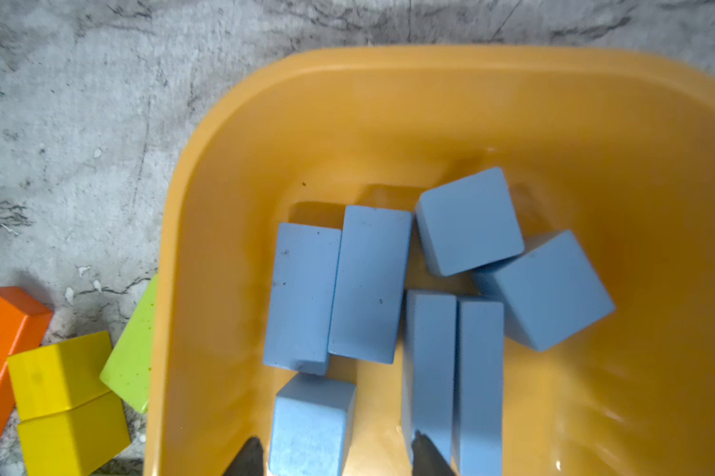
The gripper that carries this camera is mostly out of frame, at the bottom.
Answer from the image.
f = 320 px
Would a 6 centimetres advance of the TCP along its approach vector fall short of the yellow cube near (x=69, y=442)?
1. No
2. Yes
1
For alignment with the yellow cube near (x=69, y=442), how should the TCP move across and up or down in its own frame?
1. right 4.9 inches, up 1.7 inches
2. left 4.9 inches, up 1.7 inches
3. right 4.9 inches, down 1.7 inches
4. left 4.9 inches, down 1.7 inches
4
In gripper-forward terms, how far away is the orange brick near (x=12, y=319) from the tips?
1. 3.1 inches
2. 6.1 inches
1
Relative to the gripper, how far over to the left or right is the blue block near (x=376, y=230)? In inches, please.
Right 0.6 inches
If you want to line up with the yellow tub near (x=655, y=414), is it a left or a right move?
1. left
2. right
2
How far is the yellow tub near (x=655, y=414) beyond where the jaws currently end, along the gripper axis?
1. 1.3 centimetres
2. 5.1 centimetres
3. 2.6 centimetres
1
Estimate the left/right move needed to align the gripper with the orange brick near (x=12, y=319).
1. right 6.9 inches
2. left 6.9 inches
2
